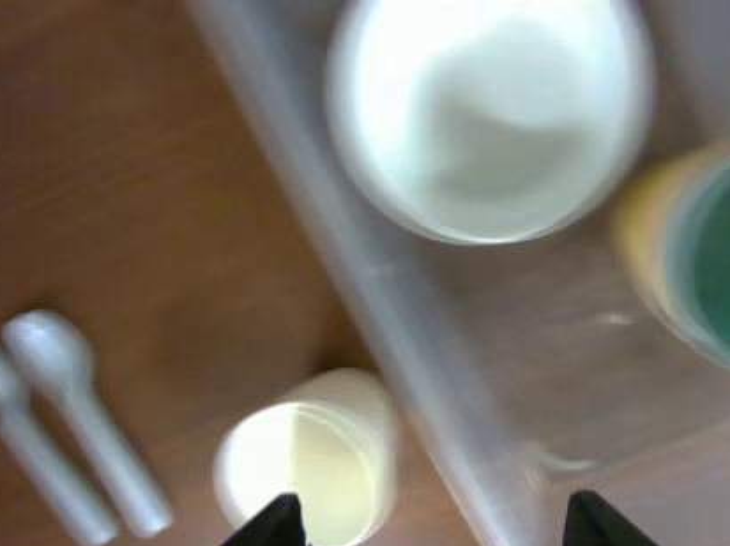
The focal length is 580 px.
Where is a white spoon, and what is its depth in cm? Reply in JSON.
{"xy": [48, 347], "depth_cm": 35.2}
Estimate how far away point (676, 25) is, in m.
0.282
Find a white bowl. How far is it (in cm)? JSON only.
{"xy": [488, 91], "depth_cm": 27.5}
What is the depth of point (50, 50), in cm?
31.8
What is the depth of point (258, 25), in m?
0.303
